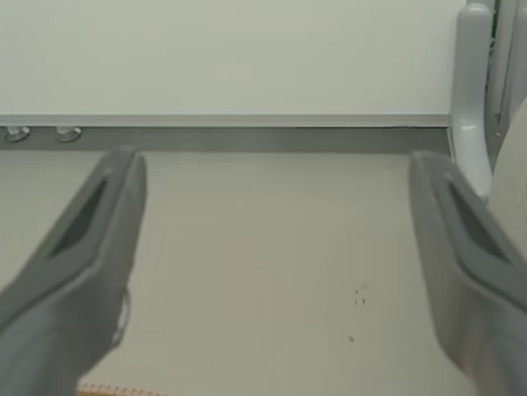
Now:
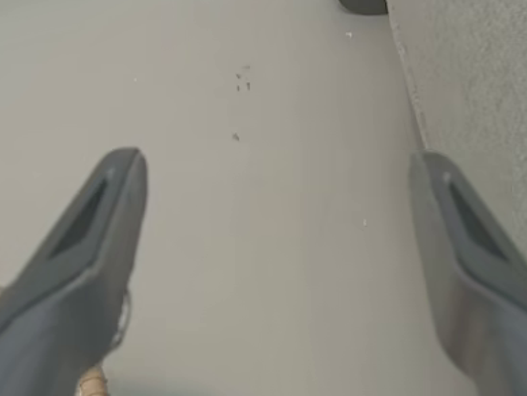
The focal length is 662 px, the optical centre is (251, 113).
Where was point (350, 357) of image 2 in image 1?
out of view
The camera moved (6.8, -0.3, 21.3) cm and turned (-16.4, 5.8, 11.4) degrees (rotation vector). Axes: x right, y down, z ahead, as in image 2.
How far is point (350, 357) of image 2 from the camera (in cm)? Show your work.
Same point in image 1: out of view, so can't triangulate
Estimated depth ~ 40.5 cm
